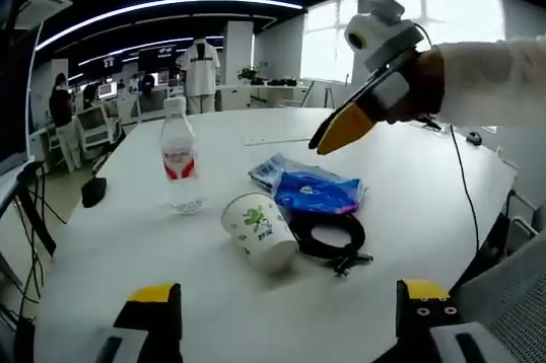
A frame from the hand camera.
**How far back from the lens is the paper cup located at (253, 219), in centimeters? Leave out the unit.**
22.6

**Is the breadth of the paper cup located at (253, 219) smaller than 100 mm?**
Yes.

